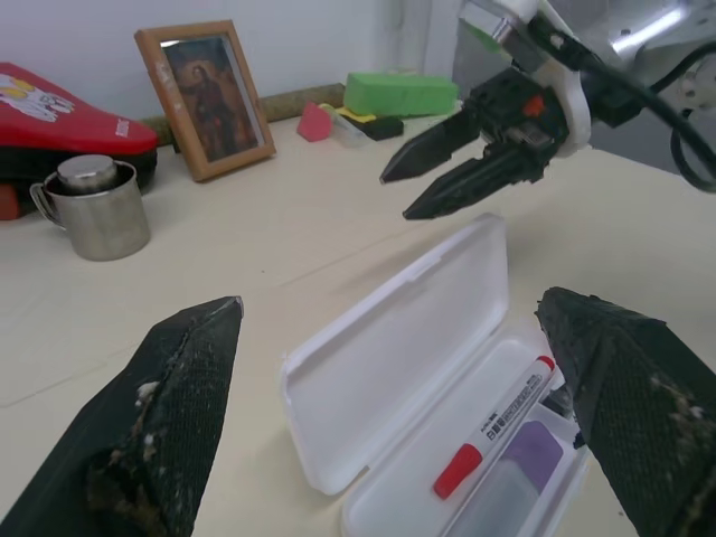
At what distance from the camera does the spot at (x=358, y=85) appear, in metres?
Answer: It's about 0.727 metres away.
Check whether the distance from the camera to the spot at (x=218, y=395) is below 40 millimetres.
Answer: No.
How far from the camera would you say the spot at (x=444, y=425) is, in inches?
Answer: Roughly 11.0 inches.
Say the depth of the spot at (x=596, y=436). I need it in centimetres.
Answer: I'd say 8.0 centimetres.
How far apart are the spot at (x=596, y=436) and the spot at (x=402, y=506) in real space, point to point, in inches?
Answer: About 7.3 inches.
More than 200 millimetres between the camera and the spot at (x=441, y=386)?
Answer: Yes.
